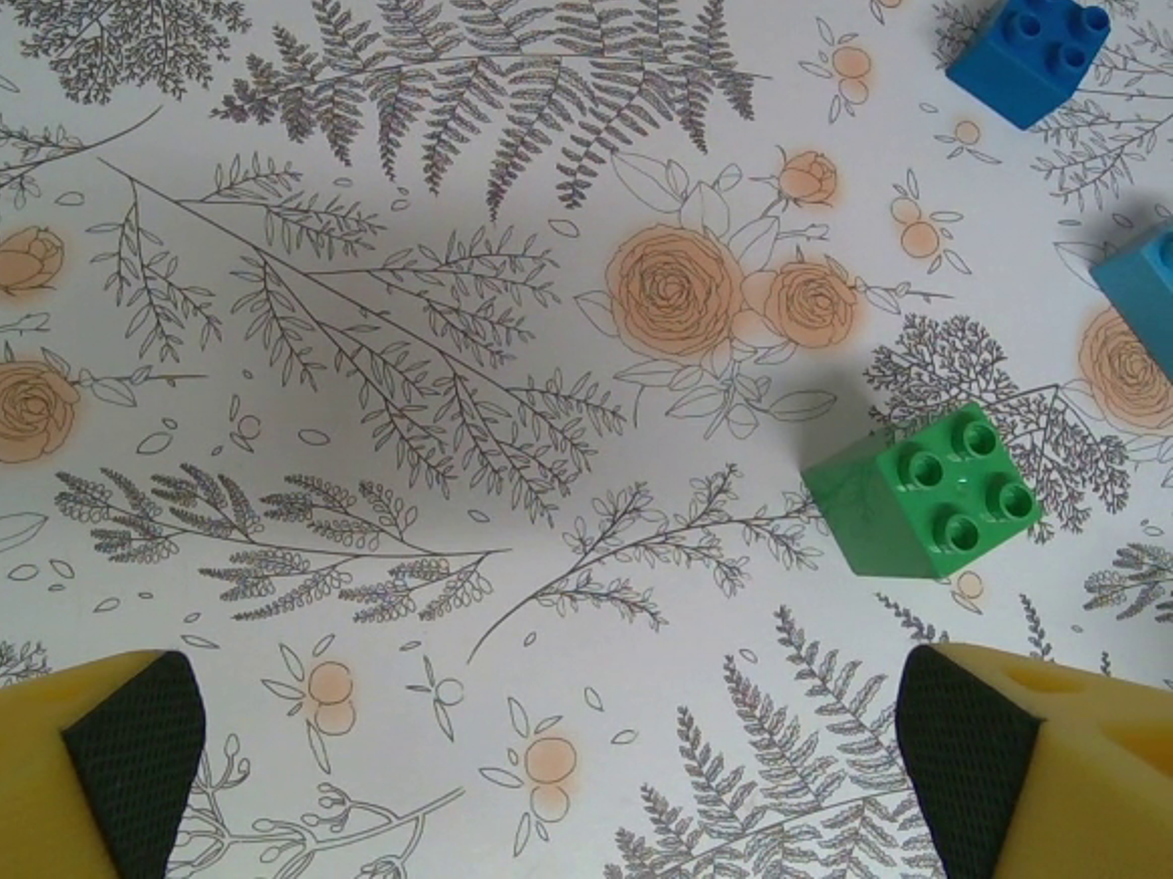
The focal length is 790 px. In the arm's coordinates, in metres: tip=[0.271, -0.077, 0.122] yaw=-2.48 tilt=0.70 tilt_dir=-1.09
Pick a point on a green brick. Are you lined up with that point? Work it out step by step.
Green brick: at (930, 488)
Where the gripper would land, going straight down: (485, 631)
Error right in the picture ≈ 0.098 m
Error up in the picture ≈ 0.031 m
Picture right, in the arm's axes = (cos(yaw), sin(yaw)) = (cos(-2.48), sin(-2.48)) = (-0.789, -0.614)
Picture up, in the arm's axes = (-sin(yaw), cos(yaw)) = (0.614, -0.789)
Move = error right × picture right + error up × picture up = 0.098 × (-0.789, -0.614) + 0.031 × (0.614, -0.789) = (-0.058, -0.085) m
Goal = tip + move = (0.271, -0.077) + (-0.058, -0.085) = (0.213, -0.162) m
Distance to move = √((-0.058)² + (-0.085)²) = 0.103 m
Lined up (within 0.02 m)? 0.103 ≥ 0.02, so no
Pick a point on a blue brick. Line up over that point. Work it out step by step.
Blue brick: at (1030, 47)
Where the gripper would land, going straight down: (485, 631)
Error right in the picture ≈ 0.162 m
Error up in the picture ≈ 0.165 m
Picture right, in the arm's axes = (cos(yaw), sin(yaw)) = (cos(-2.48), sin(-2.48)) = (-0.789, -0.614)
Picture up, in the arm's axes = (-sin(yaw), cos(yaw)) = (0.614, -0.789)
Move = error right × picture right + error up × picture up = 0.162 × (-0.789, -0.614) + 0.165 × (0.614, -0.789) = (-0.027, -0.230) m
Goal = tip + move = (0.271, -0.077) + (-0.027, -0.230) = (0.244, -0.307) m
Distance to move = √((-0.027)² + (-0.230)²) = 0.232 m
Lined up to begin with (within 0.02 m)? 0.232 ≥ 0.02, so no
